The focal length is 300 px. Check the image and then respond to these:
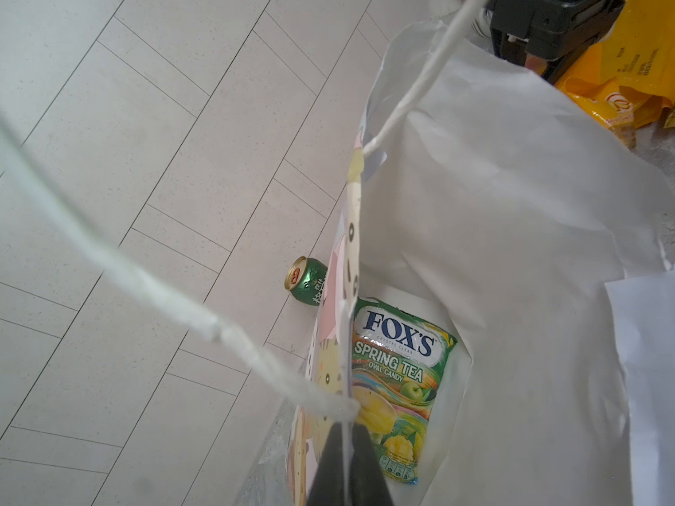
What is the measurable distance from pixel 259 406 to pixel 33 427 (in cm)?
29.6

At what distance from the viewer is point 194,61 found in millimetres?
445

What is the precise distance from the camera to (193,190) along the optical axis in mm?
455

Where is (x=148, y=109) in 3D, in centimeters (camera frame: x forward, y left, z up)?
(42.3, 25.9, 18.4)

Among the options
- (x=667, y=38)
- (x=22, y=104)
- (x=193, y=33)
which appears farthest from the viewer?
(x=193, y=33)

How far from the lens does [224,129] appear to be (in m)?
0.470

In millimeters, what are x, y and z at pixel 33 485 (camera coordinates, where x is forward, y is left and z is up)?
(387, 403, -289)

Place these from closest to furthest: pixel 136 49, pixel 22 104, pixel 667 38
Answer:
pixel 667 38, pixel 22 104, pixel 136 49

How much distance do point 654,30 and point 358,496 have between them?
0.419 m

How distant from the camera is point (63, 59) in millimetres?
378

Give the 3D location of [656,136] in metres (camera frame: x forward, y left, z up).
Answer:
(0.265, -0.286, 0.097)

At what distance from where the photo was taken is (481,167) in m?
0.165

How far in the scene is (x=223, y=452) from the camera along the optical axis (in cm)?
49.8

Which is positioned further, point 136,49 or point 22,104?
point 136,49

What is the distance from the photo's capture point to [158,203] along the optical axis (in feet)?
1.427

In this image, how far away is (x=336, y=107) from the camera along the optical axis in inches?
21.88

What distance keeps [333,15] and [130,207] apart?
1.479ft

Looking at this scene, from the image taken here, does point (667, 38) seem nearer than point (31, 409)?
Yes

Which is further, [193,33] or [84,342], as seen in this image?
[193,33]

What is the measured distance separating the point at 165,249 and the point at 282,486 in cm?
36.2

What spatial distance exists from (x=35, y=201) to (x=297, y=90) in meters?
0.389

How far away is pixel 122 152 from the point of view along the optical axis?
412mm

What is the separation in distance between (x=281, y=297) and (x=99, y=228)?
27.2 cm
